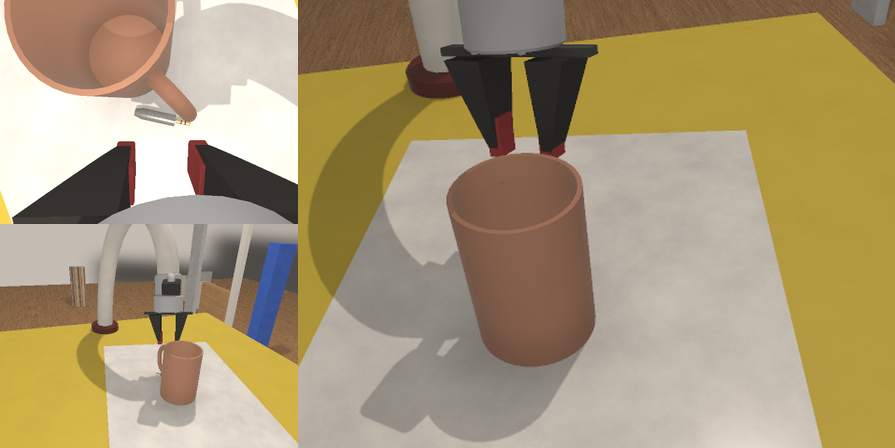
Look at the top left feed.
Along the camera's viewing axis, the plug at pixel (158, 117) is 198 mm out.
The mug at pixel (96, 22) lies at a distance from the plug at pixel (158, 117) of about 98 mm.
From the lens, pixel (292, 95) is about 199 mm away.
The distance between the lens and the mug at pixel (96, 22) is 191 mm.
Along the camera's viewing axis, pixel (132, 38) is 202 mm out.
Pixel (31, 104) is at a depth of 217 mm.
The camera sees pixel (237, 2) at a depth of 198 mm.
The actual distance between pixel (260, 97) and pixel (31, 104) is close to 216 mm.
